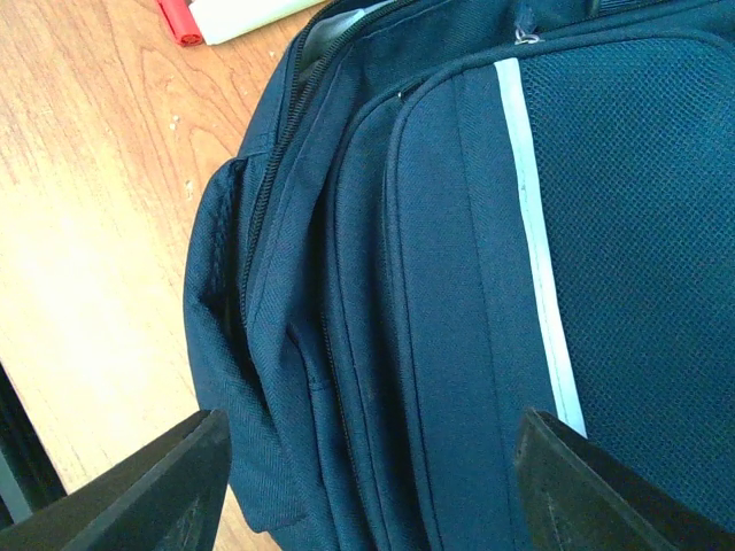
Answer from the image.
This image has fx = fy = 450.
How far apart are the spot at x=461, y=404 and the spot at x=168, y=324 in real space, point to point?
=> 148 mm
Am I right that the spot at x=156, y=472 is closer to the camera than the spot at x=115, y=274, or not? Write 1 for yes and 0 for no.
=> 1
For the spot at x=168, y=324 and the spot at x=269, y=323, how much farther from the camera is the first?
=> 73 mm
I'd like the distance from the camera to the spot at x=83, y=94.
=> 231 mm
What depth does the camera see the spot at x=461, y=404 at?
=> 160 mm
